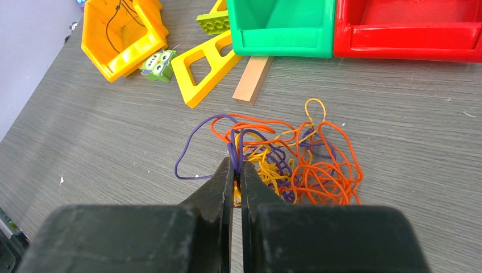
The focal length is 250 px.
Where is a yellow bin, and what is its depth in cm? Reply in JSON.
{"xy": [124, 33], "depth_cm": 49.4}
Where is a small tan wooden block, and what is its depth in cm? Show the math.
Location: (255, 74)
Edges: (242, 74), (263, 83)
Apparent size = √((263 - 242)² + (83 - 74)²) = 23 px
Real size ≈ 2.9 cm
Distance from the camera = focal length × real size / apparent size = 250 × 2.9 / 23 = 31.5 cm
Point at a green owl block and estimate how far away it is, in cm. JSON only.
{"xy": [156, 67], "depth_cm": 38.3}
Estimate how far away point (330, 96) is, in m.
0.26
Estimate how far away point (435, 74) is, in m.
0.22
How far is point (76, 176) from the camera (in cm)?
39.9
